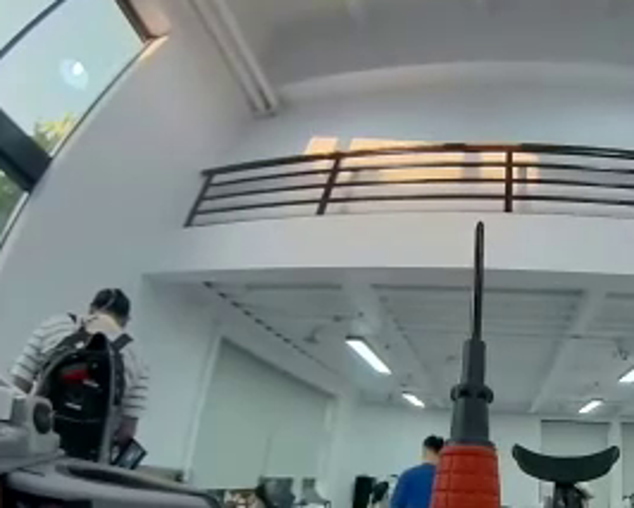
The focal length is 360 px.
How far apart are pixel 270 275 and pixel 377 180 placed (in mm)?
1202

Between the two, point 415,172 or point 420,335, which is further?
point 420,335

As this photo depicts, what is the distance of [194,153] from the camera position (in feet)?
13.270

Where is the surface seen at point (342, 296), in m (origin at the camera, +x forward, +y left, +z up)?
(3.437, -0.224, -0.398)

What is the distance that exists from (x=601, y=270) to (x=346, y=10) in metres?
4.233

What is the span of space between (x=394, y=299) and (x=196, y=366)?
7.606 feet

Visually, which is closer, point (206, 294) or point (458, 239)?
point (458, 239)

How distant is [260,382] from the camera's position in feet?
16.508

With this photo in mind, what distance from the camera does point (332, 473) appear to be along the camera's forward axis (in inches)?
239.24

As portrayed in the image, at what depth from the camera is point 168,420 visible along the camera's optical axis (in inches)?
142.86

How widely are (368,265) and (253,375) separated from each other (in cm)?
309.6

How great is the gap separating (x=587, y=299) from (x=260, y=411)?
4454 mm

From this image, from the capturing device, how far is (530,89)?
10.532 ft

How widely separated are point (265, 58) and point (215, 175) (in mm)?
1701

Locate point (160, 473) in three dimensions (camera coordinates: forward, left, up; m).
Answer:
(3.427, 1.756, -2.091)

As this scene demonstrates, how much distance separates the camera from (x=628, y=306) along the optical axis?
220.2 centimetres

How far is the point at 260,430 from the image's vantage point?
496.2 cm

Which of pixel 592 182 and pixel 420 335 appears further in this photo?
pixel 420 335

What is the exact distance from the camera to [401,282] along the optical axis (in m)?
2.645

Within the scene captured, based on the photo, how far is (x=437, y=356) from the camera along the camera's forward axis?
169.25 inches

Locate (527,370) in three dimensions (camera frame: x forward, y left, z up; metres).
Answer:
(3.953, -2.690, -1.504)
